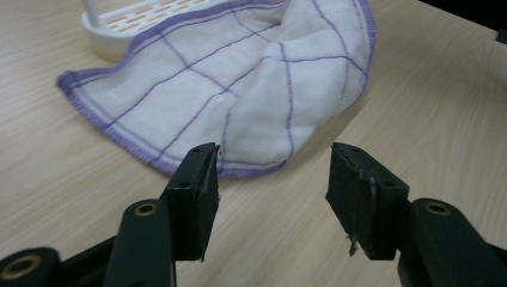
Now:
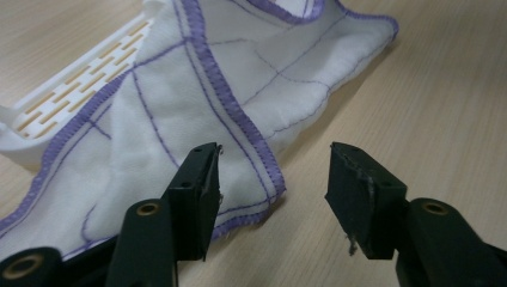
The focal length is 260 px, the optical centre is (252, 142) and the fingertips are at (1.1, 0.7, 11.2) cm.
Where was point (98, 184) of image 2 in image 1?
[160, 72]
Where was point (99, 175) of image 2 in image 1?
[161, 67]
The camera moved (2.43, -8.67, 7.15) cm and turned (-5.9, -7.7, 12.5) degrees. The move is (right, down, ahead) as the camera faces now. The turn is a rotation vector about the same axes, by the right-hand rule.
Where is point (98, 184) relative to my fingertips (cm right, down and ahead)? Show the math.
Same point in image 1: (160, 72)
Lens distortion: small
With the camera's turn undone = (160, 72) rotated by (5.9, 7.7, -12.5) degrees = (180, 64)
Disparity in y = 64 − 184 = -120 px
Pixels from centre = 64 − 142 = -78 px
Depth = (focal length × move down − pixels from centre × move ahead) / disparity = (260 × (-8.67) − (-78) × 7.15) / (-120) = (-2254.2 − (-557.7)) / (-120) = -1696.5 / (-120) = 14.1 cm
Right of the camera = (x − centre x) × depth / focal length = (98 − 252) × 14.1 / 260 = -8.4 cm
Down from the camera = (y − centre y) × depth / focal length = (184 − 142) × 14.1 / 260 = 2.3 cm
From the fingertips = (right, down, depth) − fingertips = (-8.4, 2.3, 14.1) − (1.1, 0.7, 11.2) = (-9.5, 1.6, 2.9) cm
Between the fingers? no
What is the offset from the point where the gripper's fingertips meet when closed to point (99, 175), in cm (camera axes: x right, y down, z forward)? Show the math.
Same point in image 1: (161, 67)
Lens distortion: small
With the camera's turn undone = (161, 67) rotated by (5.9, 7.7, -12.5) degrees = (180, 59)
Disparity in y = 59 − 175 = -116 px
Pixels from centre = 59 − 142 = -83 px
Depth = (focal length × move down − pixels from centre × move ahead) / disparity = (260 × (-8.67) − (-83) × 7.15) / (-116) = (-2254.2 − (-593.45)) / (-116) = -1660.75 / (-116) = 14.3 cm
Right of the camera = (x − centre x) × depth / focal length = (99 − 252) × 14.3 / 260 = -8.4 cm
Down from the camera = (y − centre y) × depth / focal length = (175 − 142) × 14.3 / 260 = 1.8 cm
From the fingertips = (right, down, depth) − fingertips = (-8.4, 1.8, 14.3) − (1.1, 0.7, 11.2) = (-9.5, 1.1, 3.1) cm
Between the fingers? no
